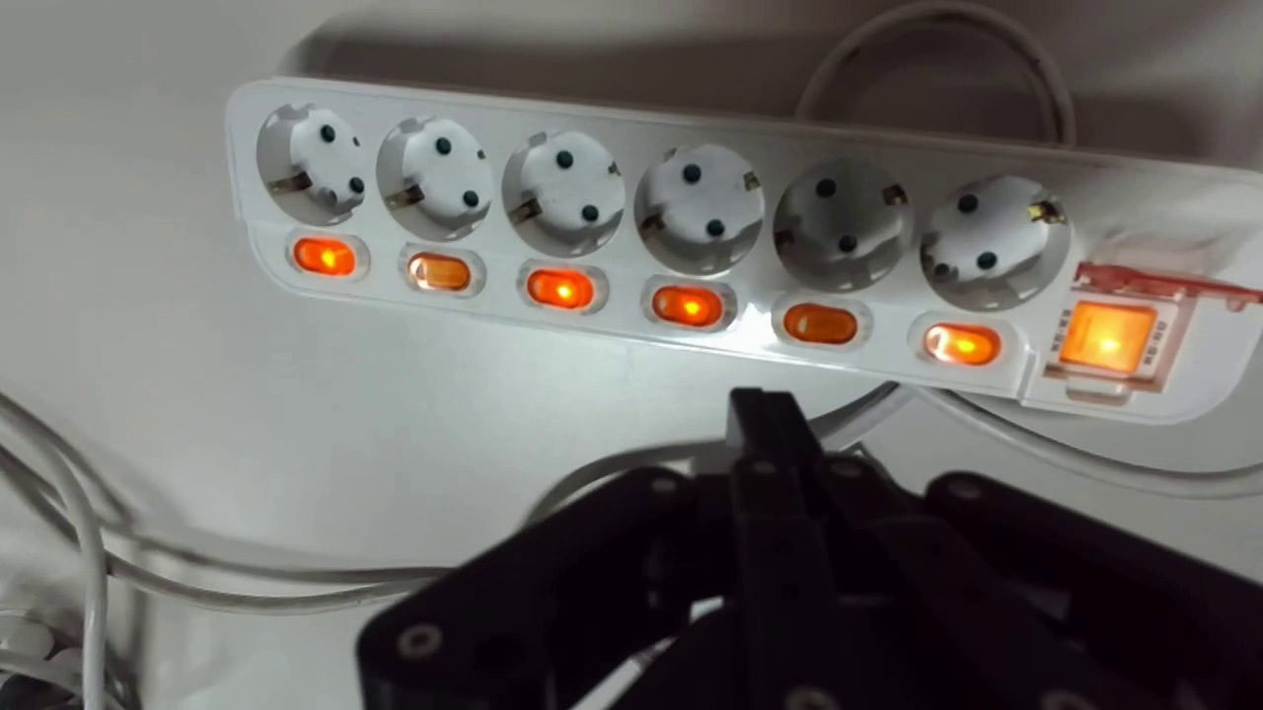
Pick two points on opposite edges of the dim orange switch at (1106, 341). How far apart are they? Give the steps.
Physical size ≈ 1.9 cm
Edge pixels: (1102, 367), (1114, 304)
Size in pixels = √((1114 - 1102)² + (367 - 304)²) = 64 px
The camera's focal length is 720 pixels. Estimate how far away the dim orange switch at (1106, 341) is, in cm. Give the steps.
Distance = focal length × physical size / size in pixels = 720 × 1.9 / 64 = 21.4 cm
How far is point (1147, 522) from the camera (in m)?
0.28
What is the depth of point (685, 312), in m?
0.23
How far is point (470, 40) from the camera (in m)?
0.25
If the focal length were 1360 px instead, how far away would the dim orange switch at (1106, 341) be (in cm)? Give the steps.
Distance = focal length × physical size / size in pixels = 1360 × 1.9 / 64 = 40.4 cm
